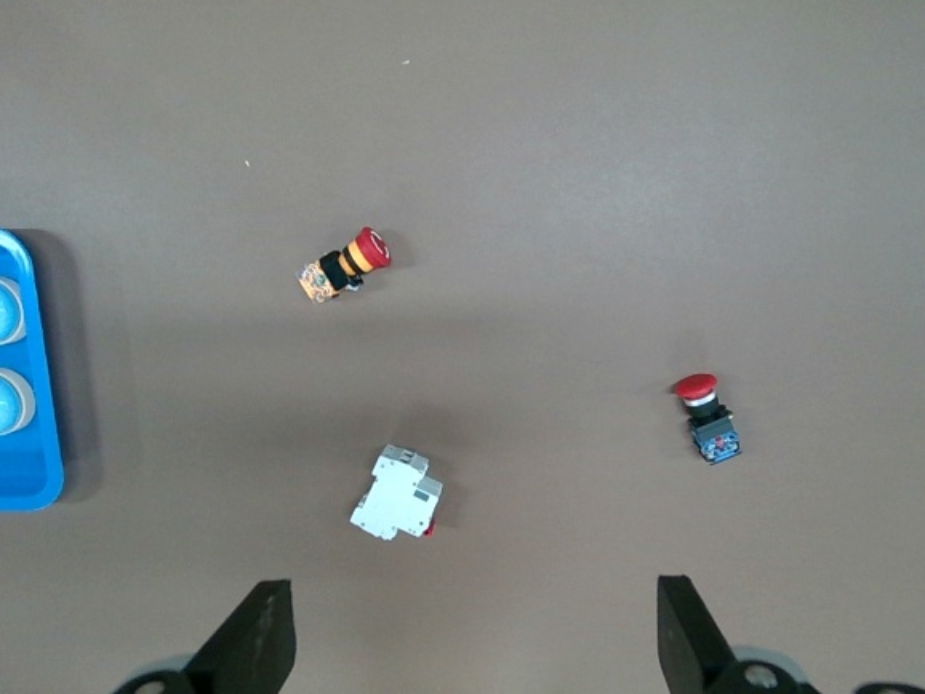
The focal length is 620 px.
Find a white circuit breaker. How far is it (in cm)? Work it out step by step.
Location: (404, 496)
Edge pixels: (384, 538), (421, 456)
Span in pixels = sqrt((421 - 384)**2 + (538 - 456)**2) = 90 px
Real span ~ 8.3 cm
Depth = focal length * real span / span in pixels = 620 * 8.3 / 90 = 57.2 cm
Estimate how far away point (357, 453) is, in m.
0.597
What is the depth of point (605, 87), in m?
0.529
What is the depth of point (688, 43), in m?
0.522
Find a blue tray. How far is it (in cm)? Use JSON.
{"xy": [29, 450], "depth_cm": 60.0}
